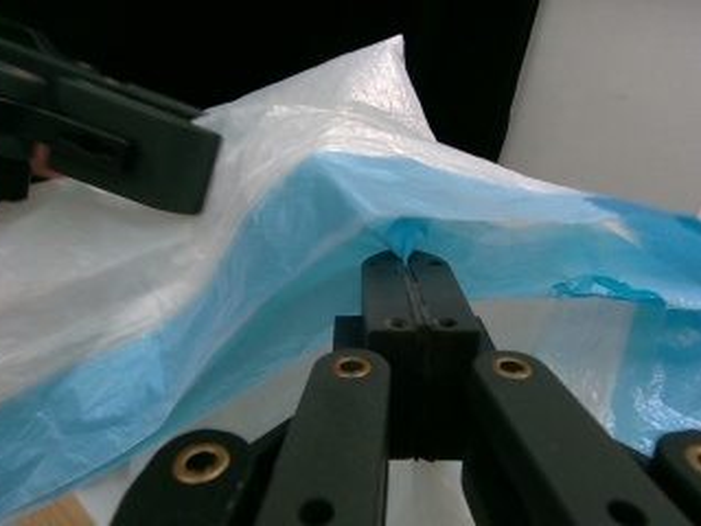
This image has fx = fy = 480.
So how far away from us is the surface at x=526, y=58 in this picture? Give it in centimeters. 173.1 centimeters.
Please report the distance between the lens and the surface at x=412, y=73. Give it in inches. 58.9 inches or so.
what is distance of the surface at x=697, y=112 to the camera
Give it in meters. The surface at x=697, y=112 sits about 1.410 meters away.
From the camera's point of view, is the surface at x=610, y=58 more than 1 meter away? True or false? True.
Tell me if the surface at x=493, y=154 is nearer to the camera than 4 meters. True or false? True.
